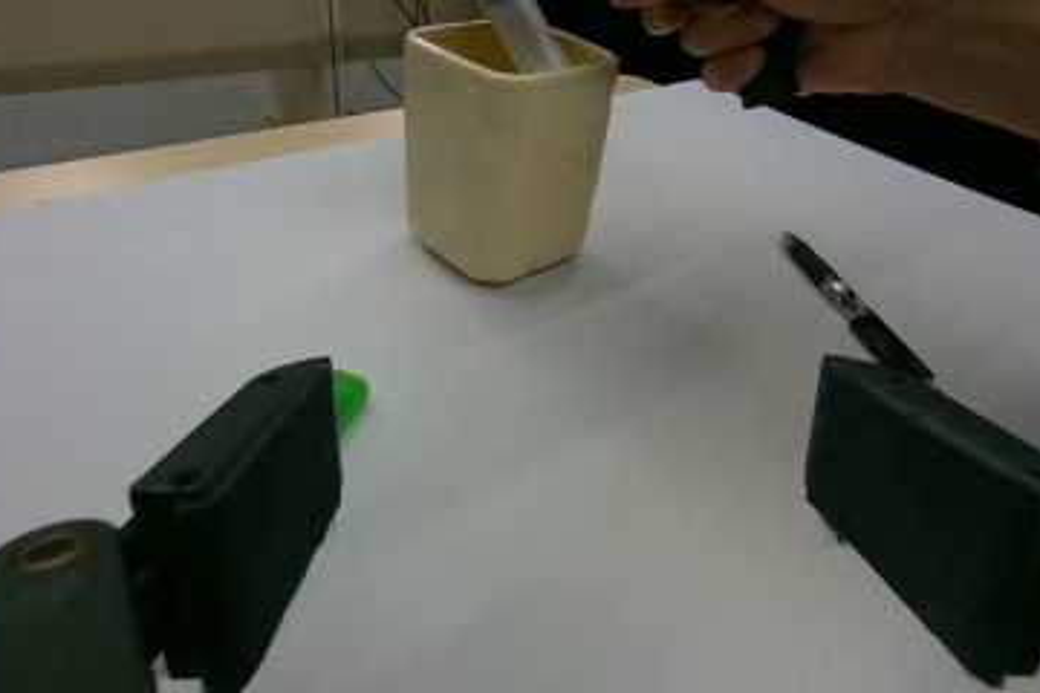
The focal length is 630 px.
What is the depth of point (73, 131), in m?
1.952
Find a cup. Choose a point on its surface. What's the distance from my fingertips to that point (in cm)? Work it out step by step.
Where the fingertips would meet: pixel (579, 388), depth ≈ 11.4 cm
Cup: pixel (507, 128), depth ≈ 27.5 cm
Forward = object depth − fingertip depth = 27.5 − 11.4 = 16.1 cm
Right of the fingertips ≈ -1.8 cm
Down from the fingertips ≈ -10.3 cm
Distance = √(forward² + right² + down²) = √(16.1² + (-1.8)² + (-10.3)²) = 19.2 cm
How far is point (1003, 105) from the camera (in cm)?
23.3
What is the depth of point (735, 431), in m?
0.277
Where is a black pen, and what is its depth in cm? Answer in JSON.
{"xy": [879, 339], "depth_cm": 32.5}
